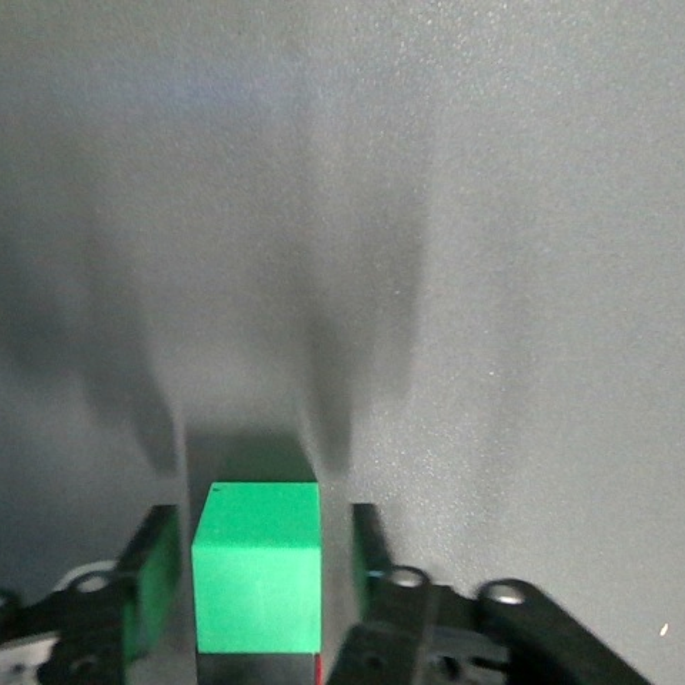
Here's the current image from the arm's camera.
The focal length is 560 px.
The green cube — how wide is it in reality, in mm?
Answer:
32 millimetres
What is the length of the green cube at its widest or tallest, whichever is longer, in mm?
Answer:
47 millimetres
